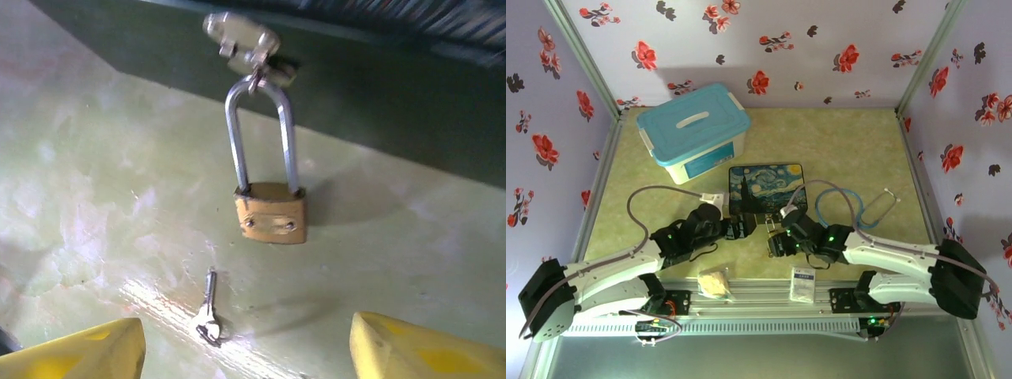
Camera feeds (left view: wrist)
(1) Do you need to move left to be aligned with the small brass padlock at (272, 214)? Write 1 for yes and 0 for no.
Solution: 0
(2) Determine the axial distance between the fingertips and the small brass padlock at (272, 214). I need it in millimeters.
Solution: 53 mm
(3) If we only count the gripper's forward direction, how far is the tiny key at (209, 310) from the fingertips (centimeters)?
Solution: 5.5 cm
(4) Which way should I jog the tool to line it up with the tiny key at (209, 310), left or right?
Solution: left
